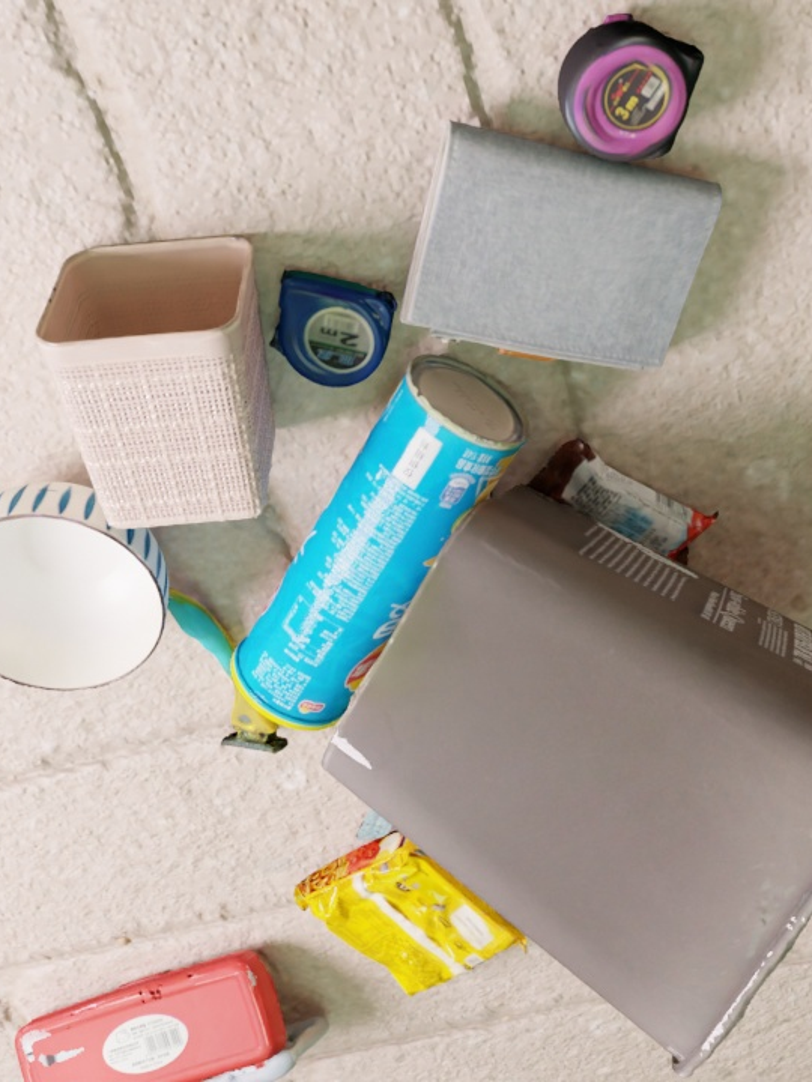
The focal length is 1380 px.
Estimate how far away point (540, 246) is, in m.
0.630
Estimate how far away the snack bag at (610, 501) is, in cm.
74.0
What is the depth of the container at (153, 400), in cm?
65.4
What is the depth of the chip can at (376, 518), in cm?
72.4
